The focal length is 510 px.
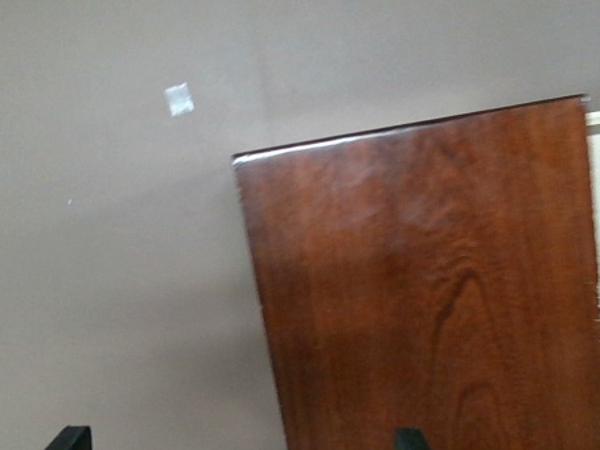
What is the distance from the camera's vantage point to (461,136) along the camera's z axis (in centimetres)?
37.2

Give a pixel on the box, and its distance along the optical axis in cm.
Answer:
(431, 335), 38.7 cm

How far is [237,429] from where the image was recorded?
60.3cm

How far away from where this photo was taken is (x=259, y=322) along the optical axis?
0.591 meters

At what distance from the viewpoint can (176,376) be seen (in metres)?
0.591

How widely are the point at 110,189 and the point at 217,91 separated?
16.1 cm

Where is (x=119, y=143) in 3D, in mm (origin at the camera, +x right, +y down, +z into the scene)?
(-199, -90, 559)

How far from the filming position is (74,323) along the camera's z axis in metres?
0.576

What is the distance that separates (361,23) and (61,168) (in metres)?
0.365

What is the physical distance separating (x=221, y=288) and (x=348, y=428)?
0.247 meters

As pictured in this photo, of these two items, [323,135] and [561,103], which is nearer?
[561,103]

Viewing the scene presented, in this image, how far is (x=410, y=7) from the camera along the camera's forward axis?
566mm

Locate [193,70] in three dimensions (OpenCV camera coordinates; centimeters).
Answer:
(-11.5, -16.7, 55.6)

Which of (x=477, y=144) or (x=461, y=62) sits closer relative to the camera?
(x=477, y=144)

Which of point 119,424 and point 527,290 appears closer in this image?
point 527,290

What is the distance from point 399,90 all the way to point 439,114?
0.170ft

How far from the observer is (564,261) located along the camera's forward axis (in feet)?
1.273

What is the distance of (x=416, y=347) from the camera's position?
38.7 cm
